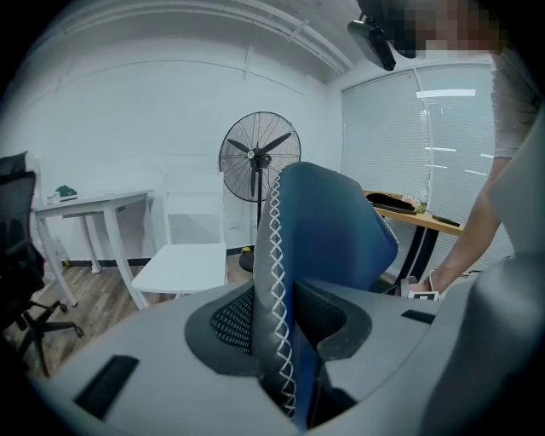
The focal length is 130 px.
Looking through the camera, the standing fan at column 260, row 157 is about one hundred centimetres away.
The standing fan at column 260, row 157 lies at a distance from the spot at column 375, row 142 of about one hundred thirty-four centimetres.
The spot at column 287, row 123 is at a depth of eighty-five centimetres.
The depth of the spot at column 375, row 142 is one hundred thirteen centimetres.
Ranking the spot at column 330, row 121 and the spot at column 265, row 131 by depth, the farther comes out as the spot at column 330, row 121.
The depth of the spot at column 300, row 105 is one hundred thirty-six centimetres.
The spot at column 336, row 166 lies at roughly one hundred sixty-two centimetres from the camera.
